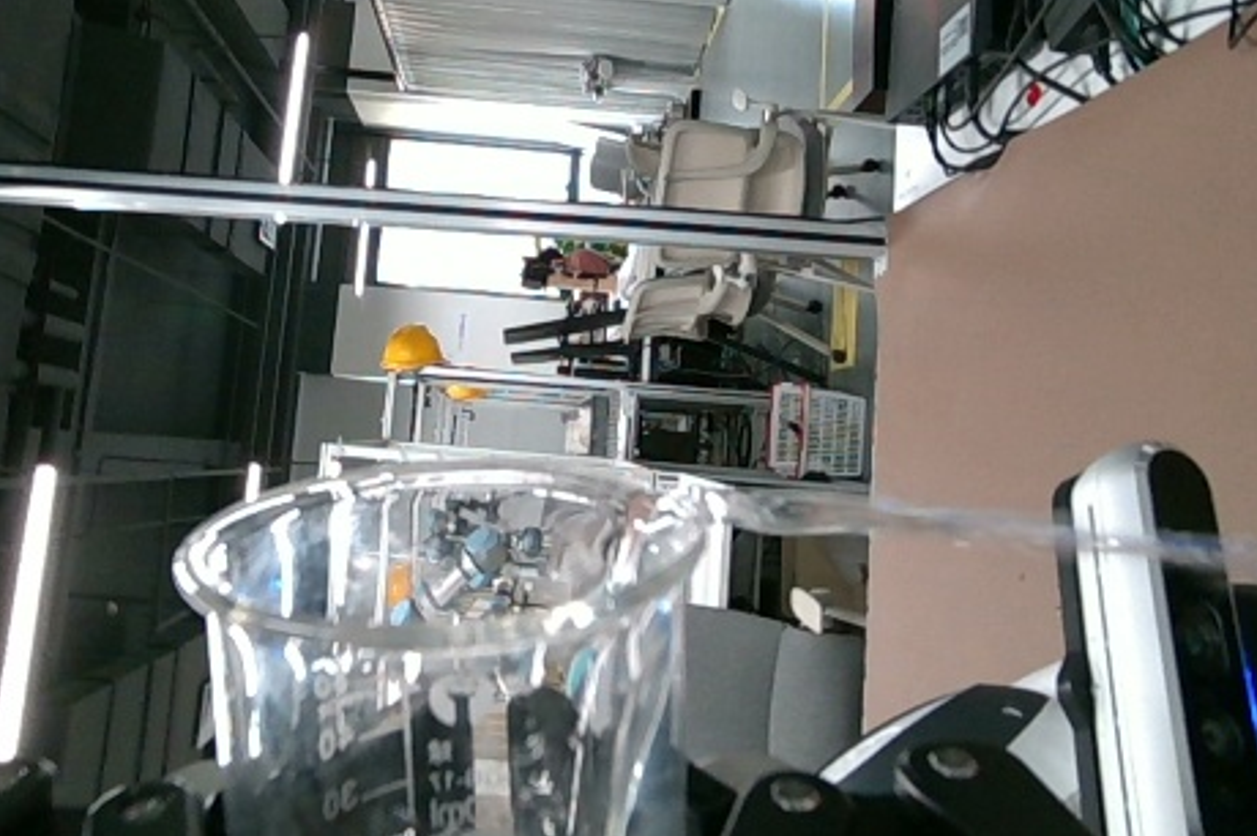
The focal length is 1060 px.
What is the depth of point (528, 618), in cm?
9.6
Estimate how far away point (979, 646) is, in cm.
95.8
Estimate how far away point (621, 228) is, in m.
1.274
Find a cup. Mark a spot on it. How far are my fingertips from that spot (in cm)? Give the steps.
Where the fingertips would meet: pixel (499, 689), depth ≈ 16.4 cm
Cup: pixel (444, 640), depth ≈ 9.4 cm
Ahead = object depth - fingertip depth = 9.4 - 16.4 = -7.0 cm
Right of the fingertips ≈ 0.0 cm
Down from the fingertips ≈ -3.0 cm
Total distance = √(ahead² + right² + down²) = √((-7.0)² + 0.0² + (-3.0)²) = 7.6 cm
